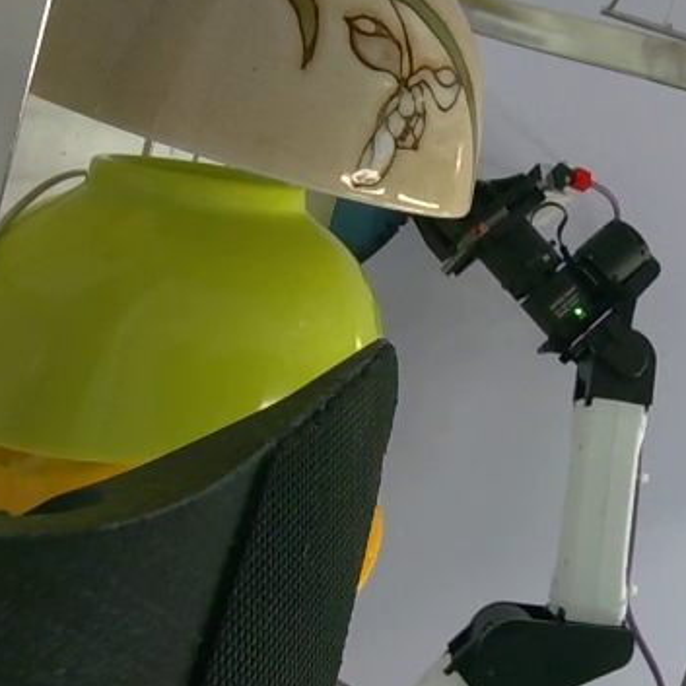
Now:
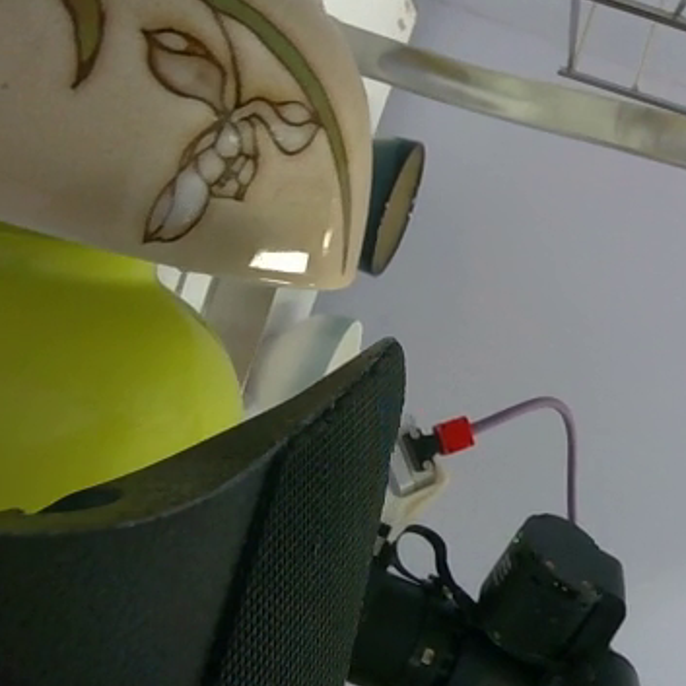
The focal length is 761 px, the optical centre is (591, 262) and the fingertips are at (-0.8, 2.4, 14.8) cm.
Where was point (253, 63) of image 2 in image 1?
[419, 38]
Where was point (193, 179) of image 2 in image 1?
[385, 136]
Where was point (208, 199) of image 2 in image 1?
[395, 150]
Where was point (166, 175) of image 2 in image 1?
[368, 134]
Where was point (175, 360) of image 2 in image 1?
[332, 277]
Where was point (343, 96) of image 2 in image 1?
[470, 58]
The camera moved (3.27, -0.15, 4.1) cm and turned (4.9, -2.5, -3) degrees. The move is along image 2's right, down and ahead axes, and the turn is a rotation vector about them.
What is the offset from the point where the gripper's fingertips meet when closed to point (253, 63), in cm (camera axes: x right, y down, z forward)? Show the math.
Match in image 1: (419, 38)
Lens distortion: small
With the camera's turn undone = (419, 38) rotated by (-4.9, 2.5, 3) degrees = (467, 101)
Disparity in x = 467 - 253 = 214 px
Pixels from centre = 467 - 591 = -124 px
Depth = (focal length × move right - pixels from centre × move ahead) / disparity = (761 × 3.27 - (-124) × 4.1) / 214 = (2488.47 - (-508.4)) / 214 = 2996.87 / 214 = 14.0 cm
Right of the camera = (x - centre x) × depth / focal length = (253 - 591) × 14.0 / 761 = -6.2 cm
Down from the camera = (y - centre y) × depth / focal length = (63 - 262) × 14.0 / 761 = -3.7 cm
Offset = (right, down, depth) - fingertips = (-6.2, -3.7, 14.0) - (-0.8, 2.4, 14.8) = (-5.4, -6.1, -0.8) cm
Would closing now pinch that exact spot? no
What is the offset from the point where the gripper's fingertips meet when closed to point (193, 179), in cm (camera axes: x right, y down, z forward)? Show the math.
Match in image 1: (385, 136)
Lens distortion: small
With the camera's turn undone = (385, 136) rotated by (-4.9, 2.5, 3) degrees = (427, 194)
Disparity in x = 427 - 193 = 234 px
Pixels from centre = 427 - 591 = -164 px
Depth = (focal length × move right - pixels from centre × move ahead) / disparity = (761 × 3.27 - (-164) × 4.1) / 234 = (2488.47 - (-672.4)) / 234 = 3160.87 / 234 = 13.5 cm
Right of the camera = (x - centre x) × depth / focal length = (193 - 591) × 13.5 / 761 = -7.1 cm
Down from the camera = (y - centre y) × depth / focal length = (179 - 262) × 13.5 / 761 = -1.5 cm
Offset = (right, down, depth) - fingertips = (-7.1, -1.5, 13.5) - (-0.8, 2.4, 14.8) = (-6.3, -3.9, -1.3) cm
Would closing now pinch that exact spot? no
